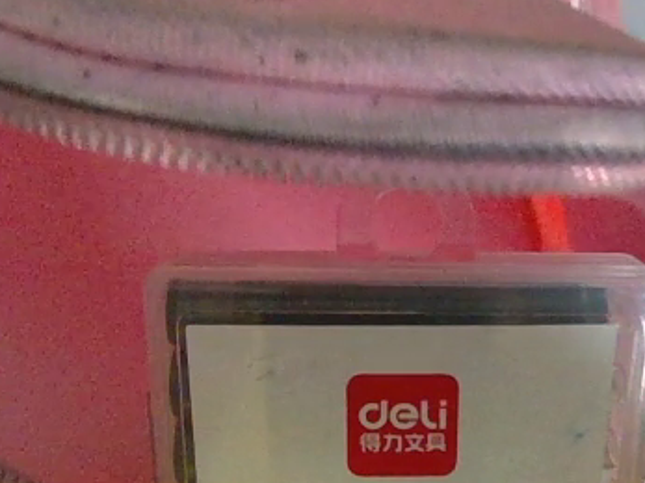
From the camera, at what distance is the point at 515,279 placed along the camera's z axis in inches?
3.12

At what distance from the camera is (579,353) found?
81 mm

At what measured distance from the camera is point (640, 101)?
0.07 metres

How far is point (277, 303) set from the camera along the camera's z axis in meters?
0.08

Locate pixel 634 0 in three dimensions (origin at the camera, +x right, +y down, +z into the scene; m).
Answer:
(0.198, -0.152, 0.457)

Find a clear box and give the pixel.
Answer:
(404, 430)

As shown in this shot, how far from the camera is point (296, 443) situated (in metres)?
0.08

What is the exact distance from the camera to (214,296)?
7.9cm

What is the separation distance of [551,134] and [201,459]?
0.167 ft

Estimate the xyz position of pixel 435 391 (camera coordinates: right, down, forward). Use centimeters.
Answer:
(1.3, 1.7, 8.0)

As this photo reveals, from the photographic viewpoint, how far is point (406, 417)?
0.266 feet

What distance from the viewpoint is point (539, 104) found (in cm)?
6.6

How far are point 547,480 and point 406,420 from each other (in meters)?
0.02
